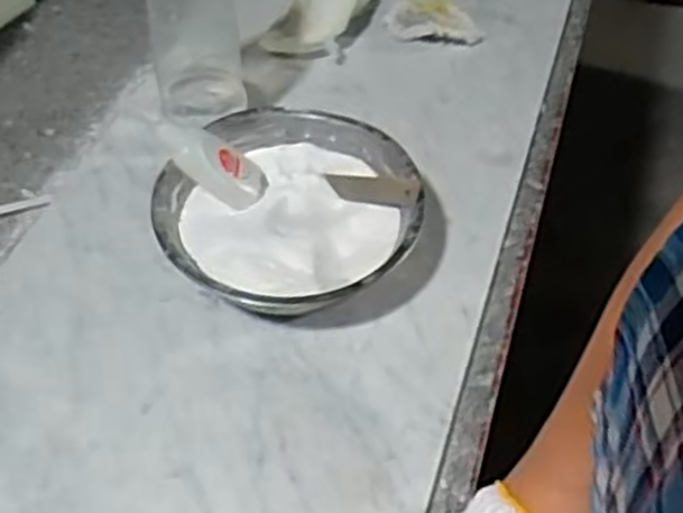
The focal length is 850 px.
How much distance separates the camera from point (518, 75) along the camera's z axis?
0.699 meters

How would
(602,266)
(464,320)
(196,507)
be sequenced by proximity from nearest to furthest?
(196,507) → (464,320) → (602,266)

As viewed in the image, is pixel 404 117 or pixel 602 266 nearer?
pixel 404 117

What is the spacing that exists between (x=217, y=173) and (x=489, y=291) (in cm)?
19.1

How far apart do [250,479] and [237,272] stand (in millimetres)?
117

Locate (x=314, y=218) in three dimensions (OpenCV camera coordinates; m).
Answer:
(-0.018, -0.025, 0.553)

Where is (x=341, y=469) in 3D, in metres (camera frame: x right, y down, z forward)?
(-0.001, 0.114, 0.465)

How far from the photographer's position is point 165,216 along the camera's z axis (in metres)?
0.513

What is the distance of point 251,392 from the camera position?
1.624 feet

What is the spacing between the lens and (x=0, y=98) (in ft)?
2.278

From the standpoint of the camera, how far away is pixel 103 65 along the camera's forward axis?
71.7 cm

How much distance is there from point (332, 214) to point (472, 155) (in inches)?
5.34

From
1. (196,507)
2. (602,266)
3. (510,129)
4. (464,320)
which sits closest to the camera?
(196,507)

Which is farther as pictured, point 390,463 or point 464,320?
point 464,320

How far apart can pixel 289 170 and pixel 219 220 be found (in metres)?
0.072

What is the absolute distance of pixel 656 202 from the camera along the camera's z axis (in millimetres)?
1877

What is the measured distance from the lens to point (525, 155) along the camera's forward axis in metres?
0.634

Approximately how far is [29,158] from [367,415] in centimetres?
33.9

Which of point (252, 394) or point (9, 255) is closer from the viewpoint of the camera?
point (252, 394)

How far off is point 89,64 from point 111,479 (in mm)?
401

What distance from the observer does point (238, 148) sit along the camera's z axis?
0.583 metres

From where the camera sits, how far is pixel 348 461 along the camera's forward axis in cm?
46.8

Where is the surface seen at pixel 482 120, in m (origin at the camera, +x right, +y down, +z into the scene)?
(0.108, -0.105, 0.658)
